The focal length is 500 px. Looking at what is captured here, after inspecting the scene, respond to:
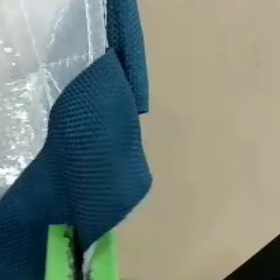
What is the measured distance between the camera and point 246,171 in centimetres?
60.8

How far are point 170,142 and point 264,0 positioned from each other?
27.8 cm

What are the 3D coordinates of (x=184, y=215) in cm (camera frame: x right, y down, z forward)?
(4.8, 8.0, 52.3)

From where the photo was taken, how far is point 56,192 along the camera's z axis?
0.146 meters

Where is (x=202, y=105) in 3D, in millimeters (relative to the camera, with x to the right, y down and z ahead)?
(70, -38, 547)

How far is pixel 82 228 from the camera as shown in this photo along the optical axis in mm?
140

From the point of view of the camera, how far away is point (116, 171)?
0.139 m

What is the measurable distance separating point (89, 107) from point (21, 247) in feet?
0.179

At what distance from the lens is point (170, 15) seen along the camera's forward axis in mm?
514

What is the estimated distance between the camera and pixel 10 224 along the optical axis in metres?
0.155

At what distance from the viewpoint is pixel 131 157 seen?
0.141 m

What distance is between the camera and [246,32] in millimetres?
615

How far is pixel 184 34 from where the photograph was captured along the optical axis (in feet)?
1.738

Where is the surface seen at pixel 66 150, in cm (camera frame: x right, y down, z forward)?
(-2.1, 0.3, 13.9)
